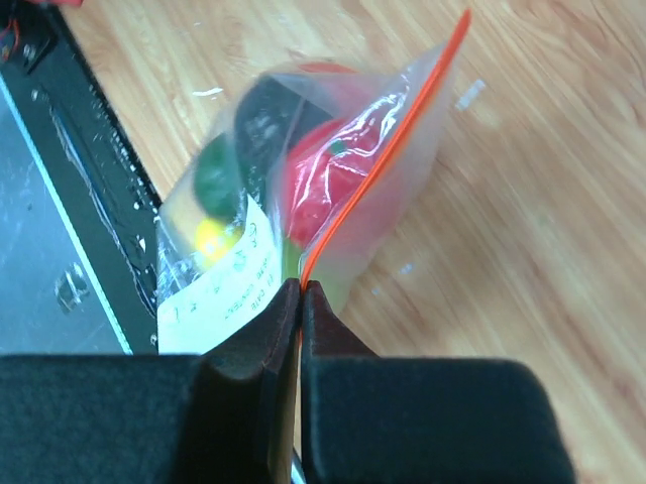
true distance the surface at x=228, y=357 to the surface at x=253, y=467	0.9 inches
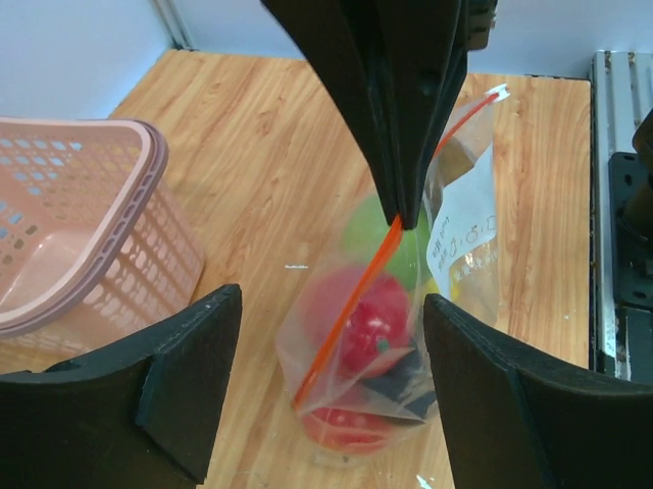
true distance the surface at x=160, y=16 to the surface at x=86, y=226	18.3 inches
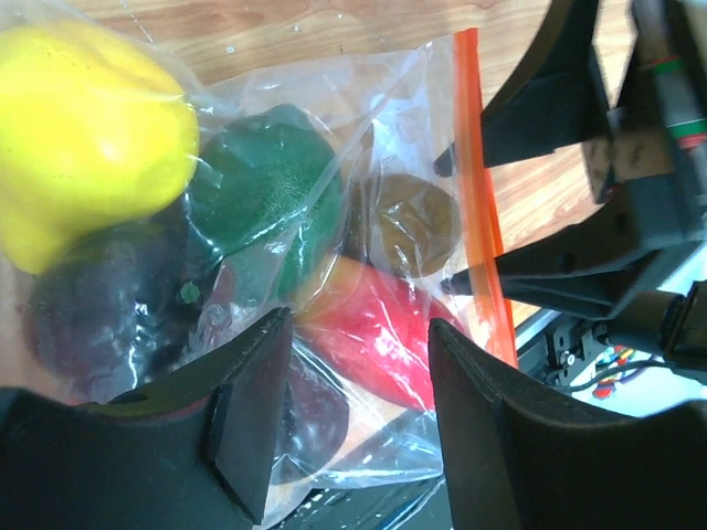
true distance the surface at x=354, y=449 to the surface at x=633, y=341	13.0 inches
